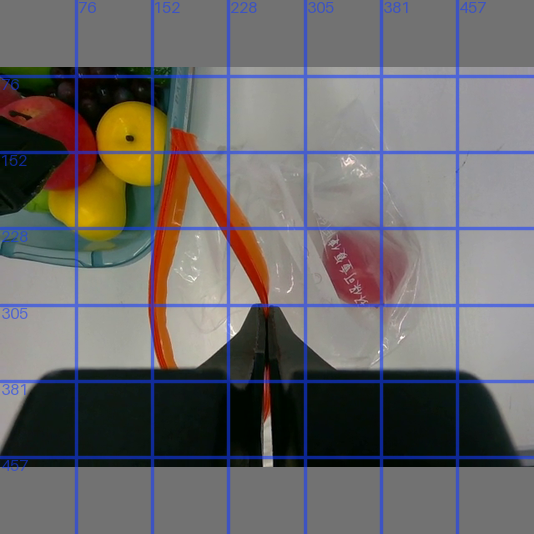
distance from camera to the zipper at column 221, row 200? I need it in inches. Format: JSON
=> {"value_in": 5.3}
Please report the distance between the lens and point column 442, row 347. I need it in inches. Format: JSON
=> {"value_in": 13.5}
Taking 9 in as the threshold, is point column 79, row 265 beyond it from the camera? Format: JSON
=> {"value": true}
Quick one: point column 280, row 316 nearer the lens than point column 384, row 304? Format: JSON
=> {"value": true}
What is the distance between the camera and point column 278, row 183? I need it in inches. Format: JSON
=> {"value_in": 13.6}
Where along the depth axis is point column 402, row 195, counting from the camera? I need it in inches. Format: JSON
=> {"value_in": 13.3}
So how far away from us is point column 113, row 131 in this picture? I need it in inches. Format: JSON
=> {"value_in": 12.0}
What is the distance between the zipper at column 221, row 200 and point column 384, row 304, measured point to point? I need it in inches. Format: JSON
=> {"value_in": 9.9}
